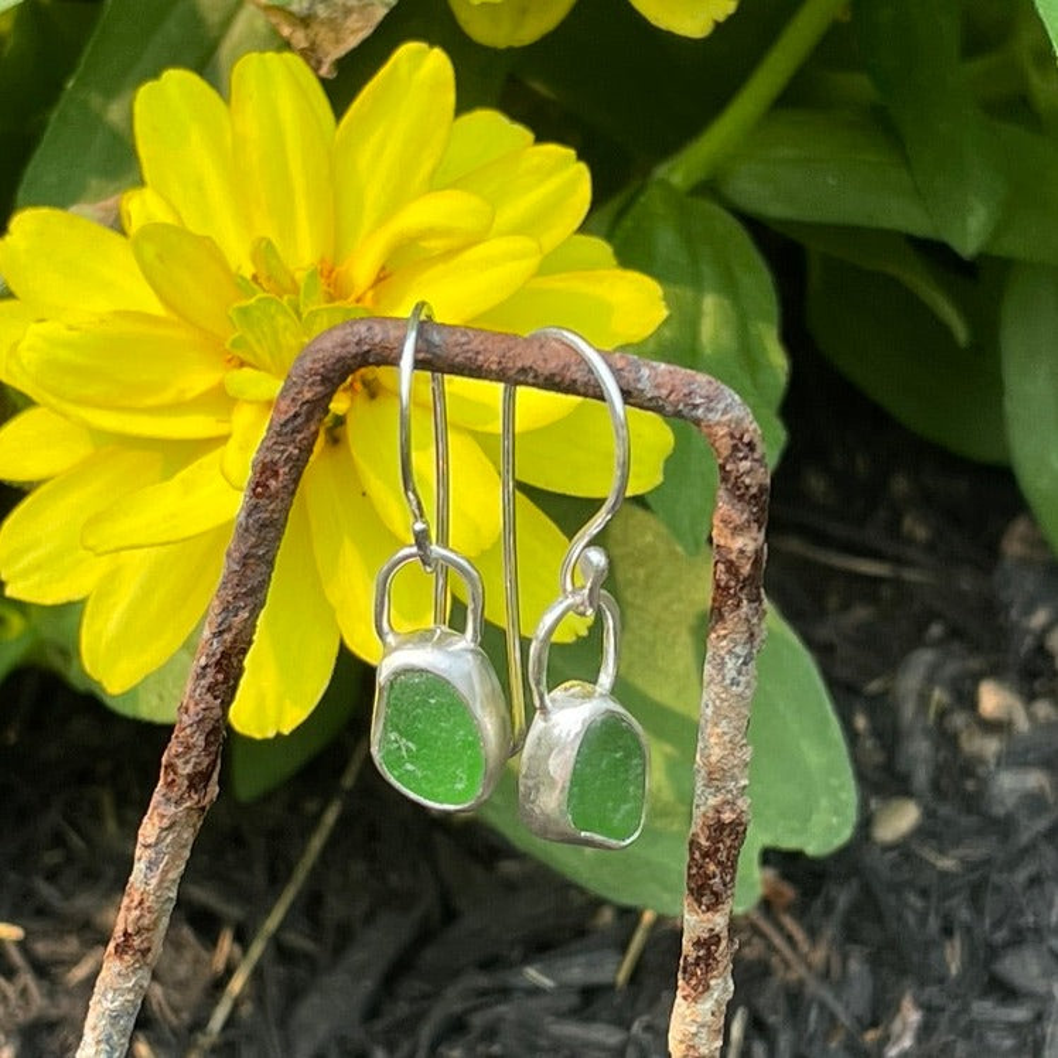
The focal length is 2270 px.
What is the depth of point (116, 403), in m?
0.194
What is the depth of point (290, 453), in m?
0.160
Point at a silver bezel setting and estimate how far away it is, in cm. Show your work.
Location: (466, 685)
Endpoints: (419, 631), (487, 798)
Apparent span = sqrt((487 - 419)**2 + (798 - 631)**2) = 180 px
Physical span ~ 1.3 cm
Depth = focal length * physical span / apparent span = 2270 * 1.3 / 180 = 16.4 cm
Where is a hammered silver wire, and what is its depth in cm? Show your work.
Location: (440, 463)
Endpoints: (415, 307), (437, 624)
Apparent span = sqrt((437 - 415)**2 + (624 - 307)**2) = 318 px
Physical span ~ 2.3 cm
Depth = focal length * physical span / apparent span = 2270 * 2.3 / 318 = 16.4 cm
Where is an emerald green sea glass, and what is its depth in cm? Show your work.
Location: (430, 740)
Endpoints: (399, 671), (458, 805)
Apparent span = sqrt((458 - 399)**2 + (805 - 671)**2) = 146 px
Physical span ~ 1.0 cm
Depth = focal length * physical span / apparent span = 2270 * 1.0 / 146 = 15.5 cm
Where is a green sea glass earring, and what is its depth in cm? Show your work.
Location: (586, 714)
Endpoints: (582, 842), (594, 350)
Apparent span = sqrt((594 - 582)**2 + (842 - 350)**2) = 492 px
Physical span ~ 3.4 cm
Depth = focal length * physical span / apparent span = 2270 * 3.4 / 492 = 15.7 cm
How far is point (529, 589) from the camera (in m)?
0.205
